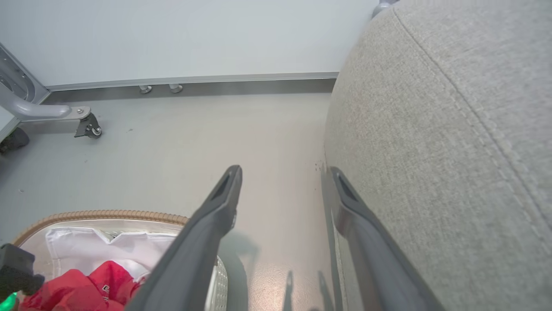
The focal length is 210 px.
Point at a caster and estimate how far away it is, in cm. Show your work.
Pixel: (89, 128)
Endpoints: (88, 136), (90, 113)
Size in pixels = sqrt((90 - 88)^2 + (136 - 113)^2) = 23 px
True size: about 6.2 cm
Depth = focal length * true size / size in pixels = 210 * 6.2 / 23 = 56.6 cm
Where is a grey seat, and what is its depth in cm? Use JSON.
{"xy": [437, 144], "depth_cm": 11.9}
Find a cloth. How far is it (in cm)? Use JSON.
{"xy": [100, 292], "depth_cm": 25.1}
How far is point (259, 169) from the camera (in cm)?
47.7
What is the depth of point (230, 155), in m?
0.51
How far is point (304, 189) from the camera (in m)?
0.44
